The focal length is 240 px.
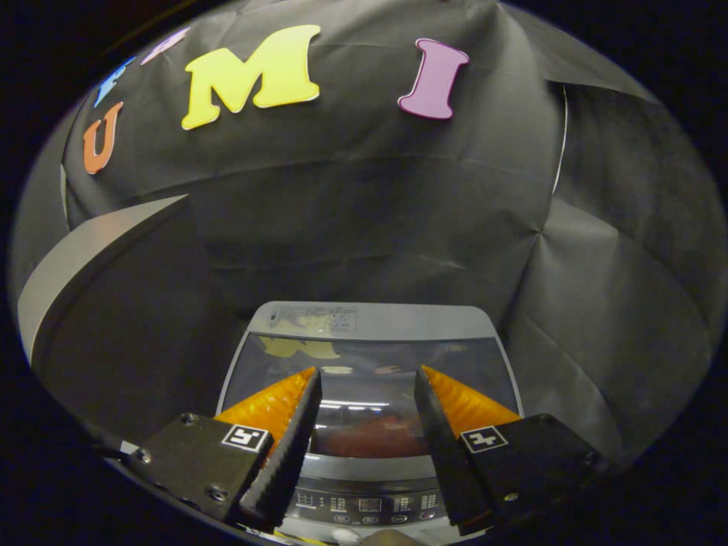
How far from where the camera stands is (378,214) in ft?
1.422

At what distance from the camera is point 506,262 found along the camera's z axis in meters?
0.443

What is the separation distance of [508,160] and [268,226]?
0.471 metres

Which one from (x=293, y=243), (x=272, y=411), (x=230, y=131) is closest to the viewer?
(x=272, y=411)

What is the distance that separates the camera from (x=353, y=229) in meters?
0.449

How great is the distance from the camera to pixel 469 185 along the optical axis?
38.7 centimetres

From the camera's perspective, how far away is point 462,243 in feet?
1.482

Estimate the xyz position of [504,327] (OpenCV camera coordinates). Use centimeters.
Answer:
(34.9, 15.5, 52.2)

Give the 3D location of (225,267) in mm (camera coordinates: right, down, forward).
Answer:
(-309, -15, 483)

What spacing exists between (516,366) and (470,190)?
0.537 m

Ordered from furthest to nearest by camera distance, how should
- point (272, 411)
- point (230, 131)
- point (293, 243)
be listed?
point (293, 243)
point (230, 131)
point (272, 411)

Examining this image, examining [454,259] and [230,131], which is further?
[454,259]

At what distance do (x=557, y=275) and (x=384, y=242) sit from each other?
39.1 centimetres

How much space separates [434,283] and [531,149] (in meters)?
0.380

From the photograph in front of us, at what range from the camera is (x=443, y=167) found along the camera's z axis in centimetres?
37.5

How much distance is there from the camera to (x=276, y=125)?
310 millimetres

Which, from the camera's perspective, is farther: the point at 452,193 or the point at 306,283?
the point at 306,283

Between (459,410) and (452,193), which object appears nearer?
(459,410)

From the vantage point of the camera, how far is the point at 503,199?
15.11 inches

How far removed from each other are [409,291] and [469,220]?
8.50 inches

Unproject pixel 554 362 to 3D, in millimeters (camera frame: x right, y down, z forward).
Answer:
(452, 244, 408)

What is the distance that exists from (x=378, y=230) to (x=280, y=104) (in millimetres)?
323

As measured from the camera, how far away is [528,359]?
0.489 m
